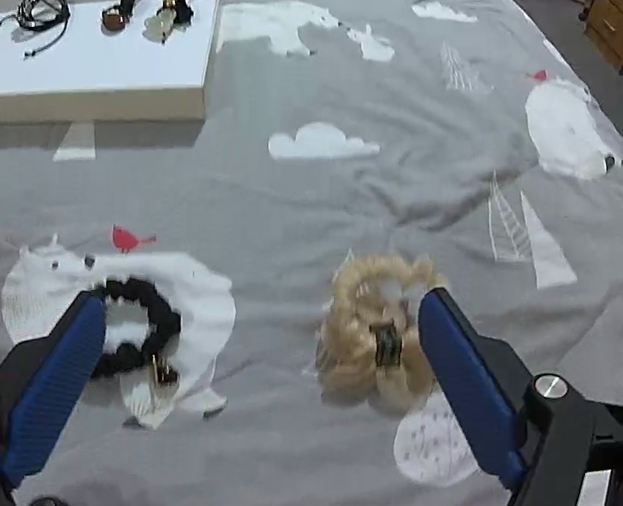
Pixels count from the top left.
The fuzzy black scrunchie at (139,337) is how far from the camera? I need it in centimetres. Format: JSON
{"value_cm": 24.3}
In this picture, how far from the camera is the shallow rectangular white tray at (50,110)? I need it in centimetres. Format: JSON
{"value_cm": 31.1}
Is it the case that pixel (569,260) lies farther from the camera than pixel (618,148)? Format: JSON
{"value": false}
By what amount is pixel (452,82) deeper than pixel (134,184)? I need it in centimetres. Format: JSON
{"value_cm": 8.7}
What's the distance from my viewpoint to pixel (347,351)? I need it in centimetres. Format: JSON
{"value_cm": 23.6}
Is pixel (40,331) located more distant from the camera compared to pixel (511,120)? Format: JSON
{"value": false}
